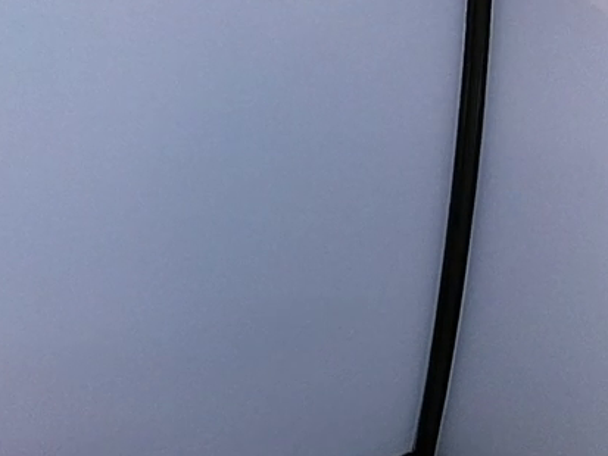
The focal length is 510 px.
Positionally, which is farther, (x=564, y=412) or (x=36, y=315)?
(x=564, y=412)

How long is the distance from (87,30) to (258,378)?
17.87 inches

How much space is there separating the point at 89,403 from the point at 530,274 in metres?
0.63

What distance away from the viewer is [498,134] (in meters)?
0.75

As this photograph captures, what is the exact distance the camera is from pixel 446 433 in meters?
0.85

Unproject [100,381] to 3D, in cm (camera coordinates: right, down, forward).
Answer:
(-22.1, 16.2, 49.8)

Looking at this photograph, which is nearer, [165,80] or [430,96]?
[165,80]

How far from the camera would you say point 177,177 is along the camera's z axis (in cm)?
51.9

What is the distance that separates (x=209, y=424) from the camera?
0.59m

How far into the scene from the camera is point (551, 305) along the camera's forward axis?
0.68 m

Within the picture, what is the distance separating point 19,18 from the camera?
1.271 feet

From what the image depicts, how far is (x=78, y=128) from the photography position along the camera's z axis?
0.45 m

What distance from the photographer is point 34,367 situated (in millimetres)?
451

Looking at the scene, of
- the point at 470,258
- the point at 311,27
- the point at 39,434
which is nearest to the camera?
the point at 39,434

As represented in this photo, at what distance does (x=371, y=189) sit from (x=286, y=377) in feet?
0.92

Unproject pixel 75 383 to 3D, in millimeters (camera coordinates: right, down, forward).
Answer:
(-244, 159, 480)

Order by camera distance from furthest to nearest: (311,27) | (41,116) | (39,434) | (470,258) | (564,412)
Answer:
(470,258) → (564,412) → (311,27) → (39,434) → (41,116)

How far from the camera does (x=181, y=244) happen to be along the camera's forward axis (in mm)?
535

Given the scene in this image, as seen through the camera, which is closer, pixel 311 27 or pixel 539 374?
pixel 311 27

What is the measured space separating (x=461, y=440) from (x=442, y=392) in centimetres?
9.9

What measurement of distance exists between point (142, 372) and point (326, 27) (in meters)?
0.46

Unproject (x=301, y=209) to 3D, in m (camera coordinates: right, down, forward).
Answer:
(-0.004, -0.023, 0.623)

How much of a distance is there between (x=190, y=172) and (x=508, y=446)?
66.1 centimetres
